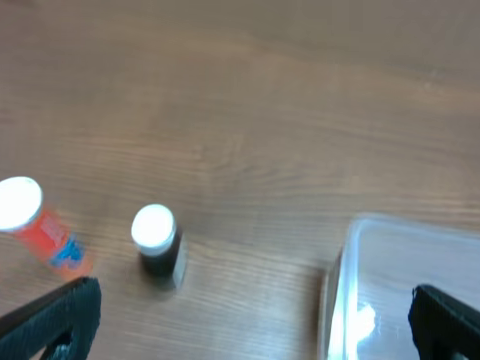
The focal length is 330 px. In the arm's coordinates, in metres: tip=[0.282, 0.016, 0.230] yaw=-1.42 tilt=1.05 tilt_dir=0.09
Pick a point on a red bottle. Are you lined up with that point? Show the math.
Red bottle: pixel (28, 225)
Where the gripper would land if lowered straight down: below the picture
Error right in the picture ≈ -0.140 m
Error up in the picture ≈ 0.070 m
Picture right, in the arm's axes = (cos(yaw), sin(yaw)) = (cos(-1.42), sin(-1.42)) = (0.150, -0.989)
Picture up, in the arm's axes = (-sin(yaw), cos(yaw)) = (0.989, 0.150)
Move = error right * picture right + error up * picture up = -0.140 * (0.150, -0.989) + 0.070 * (0.989, 0.150) = (0.048, 0.149) m
Target = tip + move = (0.282, 0.016) + (0.048, 0.149) = (0.330, 0.165) m
Length of the move = sqrt(0.048^2 + 0.149^2) = 0.157 m
Lined up (within 0.02 m)? 0.157 >= 0.02, so no
